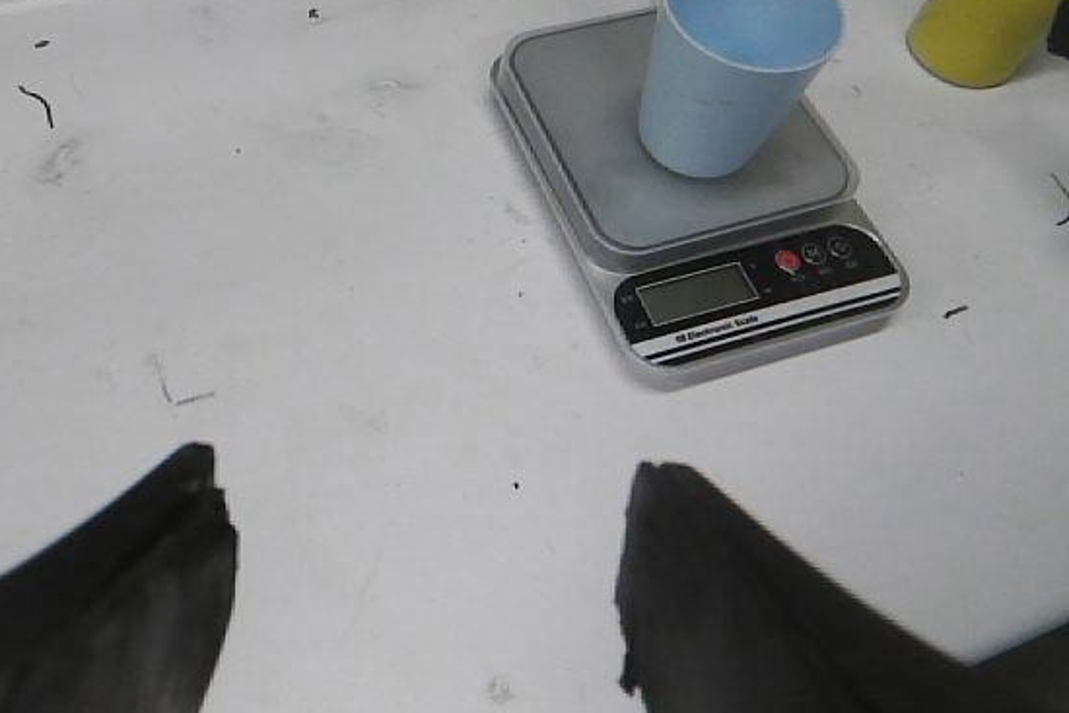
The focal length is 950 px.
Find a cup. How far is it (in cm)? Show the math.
Position in the image: (747, 22)
Opposite edges: (657, 11), (792, 106)
Size in the image = √((792 − 657)² + (106 − 11)²) = 165 px
Real size ≈ 7.1 cm
Distance = focal length × real size ÷ size in the image = 950 × 7.1 ÷ 165 = 40.9 cm
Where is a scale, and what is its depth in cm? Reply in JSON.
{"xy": [716, 276], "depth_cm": 44.0}
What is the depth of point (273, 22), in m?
0.539
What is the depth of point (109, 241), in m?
0.451
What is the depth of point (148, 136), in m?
0.488
